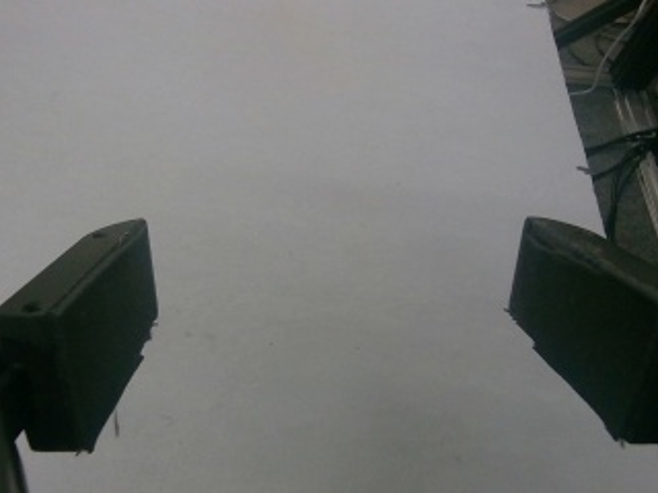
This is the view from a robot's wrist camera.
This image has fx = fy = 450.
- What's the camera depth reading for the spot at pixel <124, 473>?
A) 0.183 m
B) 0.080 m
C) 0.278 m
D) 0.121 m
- D) 0.121 m
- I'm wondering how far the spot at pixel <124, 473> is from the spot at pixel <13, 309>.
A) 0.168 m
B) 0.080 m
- B) 0.080 m
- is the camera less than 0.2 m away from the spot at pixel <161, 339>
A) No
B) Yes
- B) Yes
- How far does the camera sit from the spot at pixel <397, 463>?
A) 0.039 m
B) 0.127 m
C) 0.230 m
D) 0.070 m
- B) 0.127 m
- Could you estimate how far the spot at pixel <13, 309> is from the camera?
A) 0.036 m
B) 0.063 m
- B) 0.063 m
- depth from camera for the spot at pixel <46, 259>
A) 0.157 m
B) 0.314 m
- A) 0.157 m
